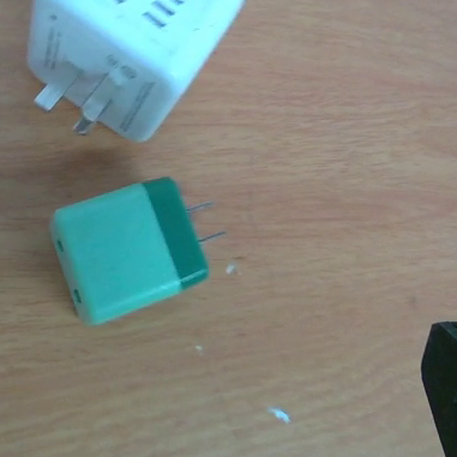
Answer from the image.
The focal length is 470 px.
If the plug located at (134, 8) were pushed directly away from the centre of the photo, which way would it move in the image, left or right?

Left

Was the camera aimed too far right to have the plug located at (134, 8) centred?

Yes

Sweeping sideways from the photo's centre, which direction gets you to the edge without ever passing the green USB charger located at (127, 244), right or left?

Right

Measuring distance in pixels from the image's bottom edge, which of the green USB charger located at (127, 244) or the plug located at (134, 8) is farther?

The plug

